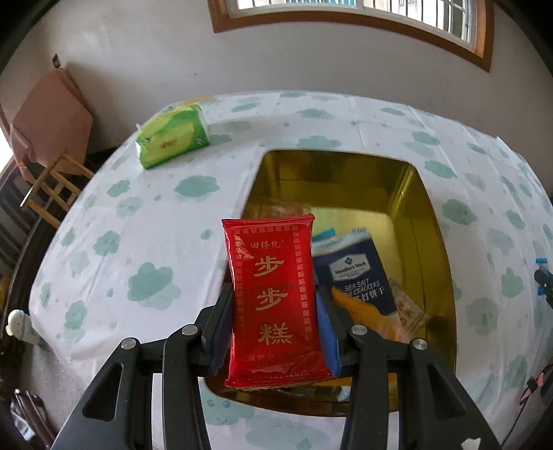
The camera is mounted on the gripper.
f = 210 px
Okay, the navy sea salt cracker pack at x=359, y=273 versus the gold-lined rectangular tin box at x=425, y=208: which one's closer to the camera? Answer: the navy sea salt cracker pack
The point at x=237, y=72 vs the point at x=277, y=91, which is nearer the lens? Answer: the point at x=277, y=91
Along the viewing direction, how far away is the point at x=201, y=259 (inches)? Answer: 8.5 in
